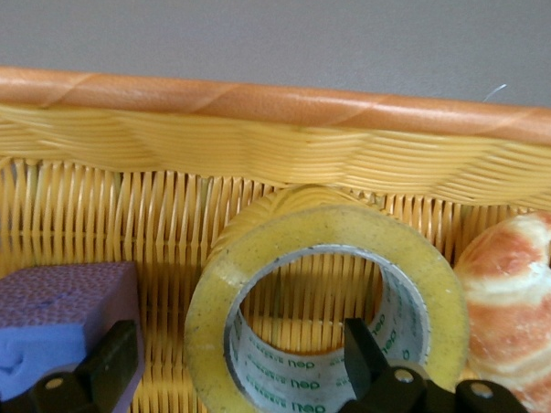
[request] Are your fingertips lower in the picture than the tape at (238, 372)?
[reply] Nope.
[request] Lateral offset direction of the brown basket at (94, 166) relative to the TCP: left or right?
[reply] Left.
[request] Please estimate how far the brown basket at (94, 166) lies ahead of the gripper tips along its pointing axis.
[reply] 1.6 cm.
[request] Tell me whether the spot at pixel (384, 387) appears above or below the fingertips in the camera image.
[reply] Below.
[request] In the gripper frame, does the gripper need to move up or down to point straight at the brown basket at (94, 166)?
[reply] Up.
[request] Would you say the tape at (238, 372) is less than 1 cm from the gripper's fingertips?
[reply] Nope.
